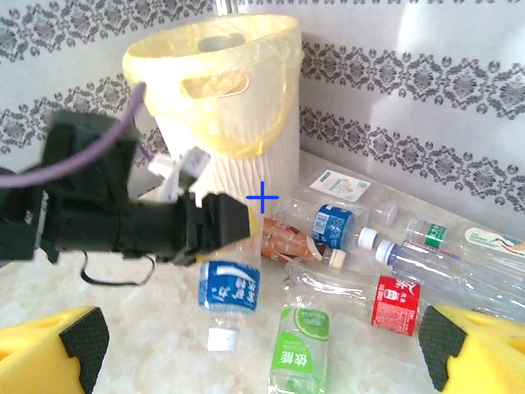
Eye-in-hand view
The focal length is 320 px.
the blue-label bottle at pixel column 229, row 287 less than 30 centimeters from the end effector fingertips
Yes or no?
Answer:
yes
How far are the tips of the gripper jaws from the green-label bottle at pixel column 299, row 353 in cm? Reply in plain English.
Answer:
From the fingertips, the distance to the green-label bottle at pixel column 299, row 353 comes to 26.9 centimeters.
